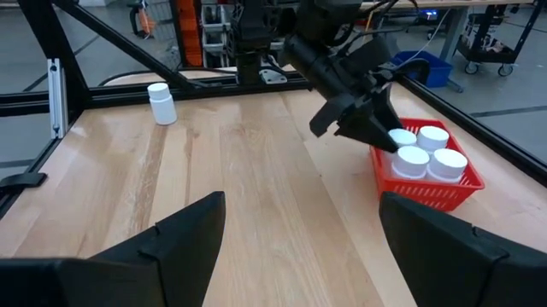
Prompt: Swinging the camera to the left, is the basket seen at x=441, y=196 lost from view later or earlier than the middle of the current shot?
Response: Earlier.

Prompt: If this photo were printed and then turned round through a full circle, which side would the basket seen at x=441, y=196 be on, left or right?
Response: Right.

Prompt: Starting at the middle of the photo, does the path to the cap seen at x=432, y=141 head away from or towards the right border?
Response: Towards.

